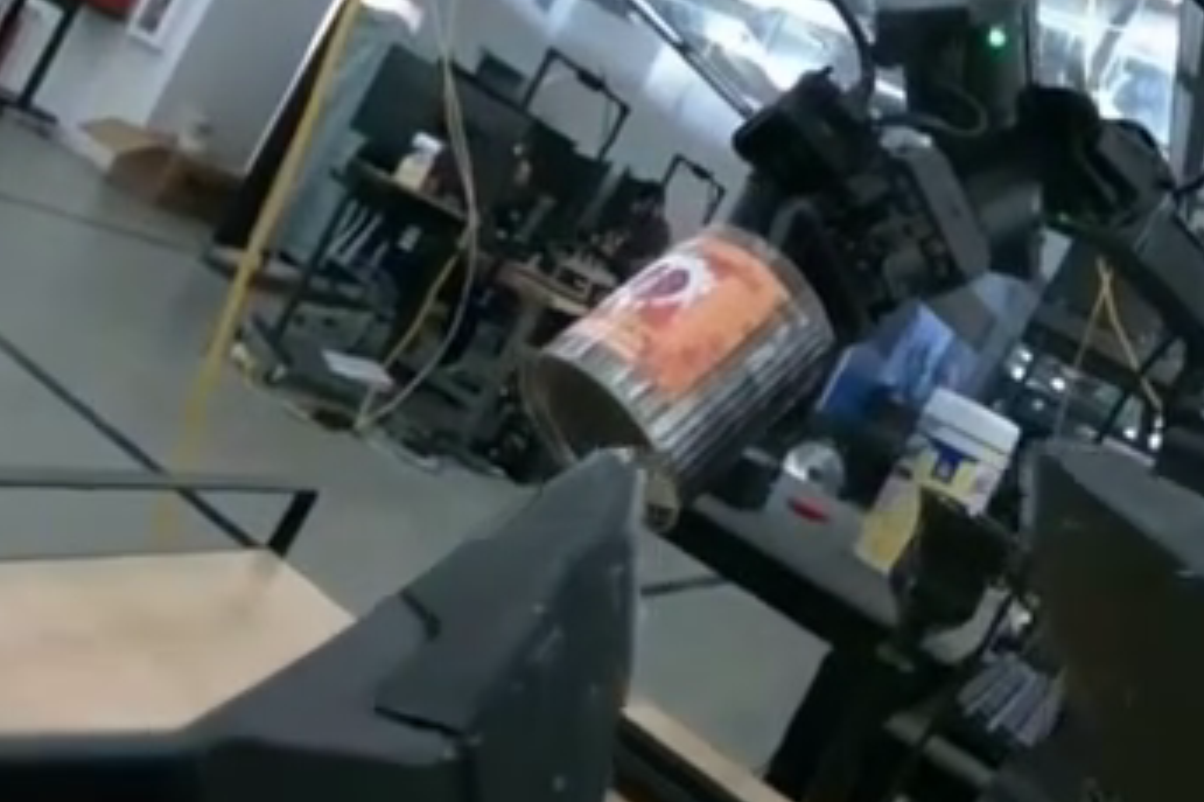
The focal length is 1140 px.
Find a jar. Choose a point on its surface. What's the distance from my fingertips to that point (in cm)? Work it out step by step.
Where the fingertips would meet: at (824, 484), depth ~ 11.0 cm
Jar: at (684, 355), depth ~ 38.1 cm
Ahead = object depth - fingertip depth = 38.1 - 11.0 = 27.1 cm
Right of the fingertips ~ -2.2 cm
Down from the fingertips ~ 0.4 cm
Straight-line distance = sqrt(ahead**2 + right**2 + down**2) = sqrt(27.1**2 + (-2.2)**2 + 0.4**2) = 27.2 cm
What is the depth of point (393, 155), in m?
4.979
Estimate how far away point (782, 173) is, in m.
0.513
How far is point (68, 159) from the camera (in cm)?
551.7
